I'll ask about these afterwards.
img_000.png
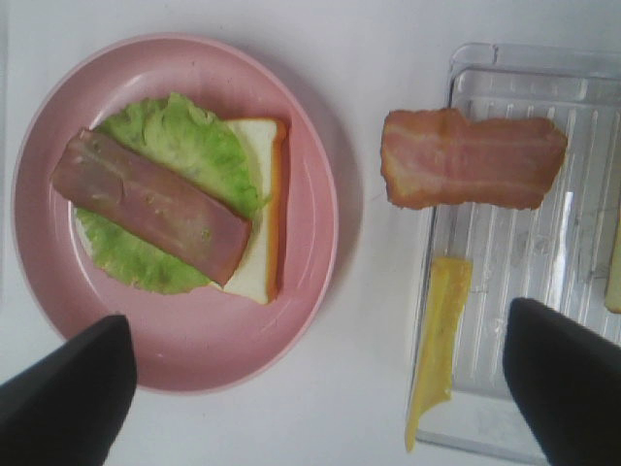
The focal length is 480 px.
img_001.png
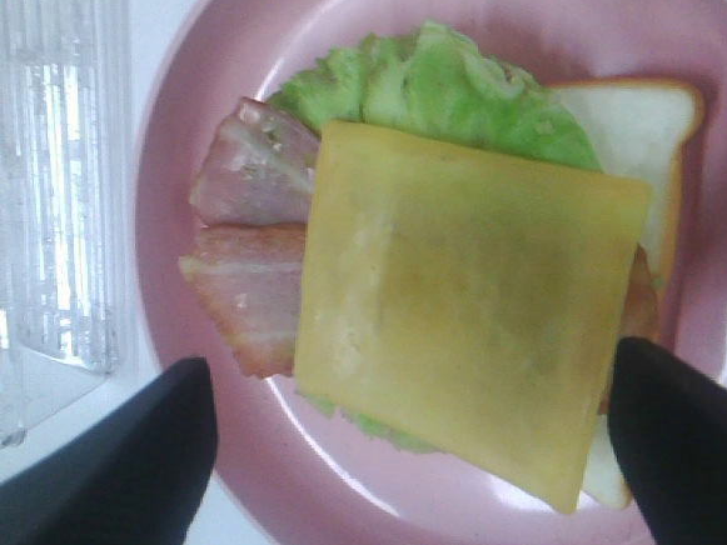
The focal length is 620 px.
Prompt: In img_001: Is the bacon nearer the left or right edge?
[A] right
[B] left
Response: B

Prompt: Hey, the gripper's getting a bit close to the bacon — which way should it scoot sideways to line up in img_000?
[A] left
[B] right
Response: B

